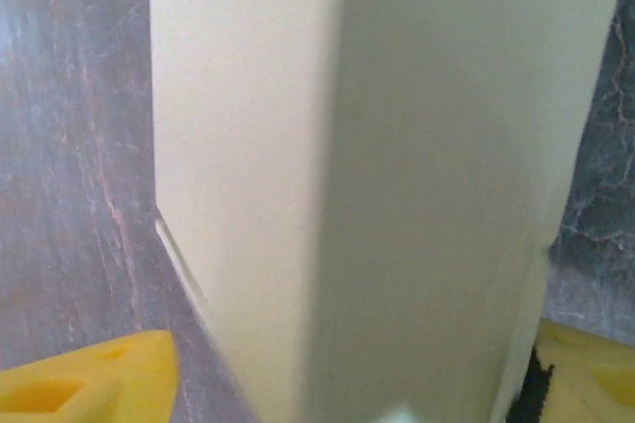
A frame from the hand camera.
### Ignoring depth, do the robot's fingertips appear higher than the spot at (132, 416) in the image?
yes

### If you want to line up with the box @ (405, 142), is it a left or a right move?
right

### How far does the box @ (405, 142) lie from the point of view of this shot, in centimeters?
6.7

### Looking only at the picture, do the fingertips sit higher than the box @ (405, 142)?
no

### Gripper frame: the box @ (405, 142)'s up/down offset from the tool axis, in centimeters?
up: 4.6

